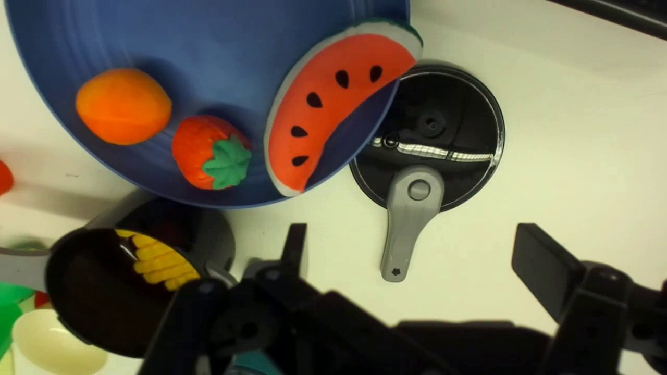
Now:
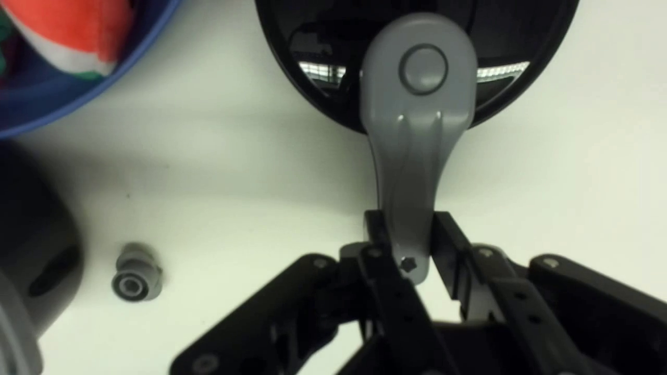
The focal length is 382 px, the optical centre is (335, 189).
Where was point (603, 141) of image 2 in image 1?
hidden
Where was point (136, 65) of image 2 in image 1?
hidden
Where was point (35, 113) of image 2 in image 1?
[249, 198]
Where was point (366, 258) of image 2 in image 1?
on the gripper
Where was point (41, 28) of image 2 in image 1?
[283, 181]
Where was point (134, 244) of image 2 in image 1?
[257, 257]
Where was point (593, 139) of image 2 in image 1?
hidden
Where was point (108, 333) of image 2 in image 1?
hidden
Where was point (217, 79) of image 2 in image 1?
[332, 186]
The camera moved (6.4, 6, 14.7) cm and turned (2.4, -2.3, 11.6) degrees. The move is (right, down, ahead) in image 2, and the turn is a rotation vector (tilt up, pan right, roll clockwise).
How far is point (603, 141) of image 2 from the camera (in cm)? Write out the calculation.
Match in image 1: hidden, so can't triangulate
Depth ≈ 19.1 cm
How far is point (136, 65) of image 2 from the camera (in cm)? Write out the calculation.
Match in image 1: hidden, so can't triangulate
Depth ≈ 16.9 cm
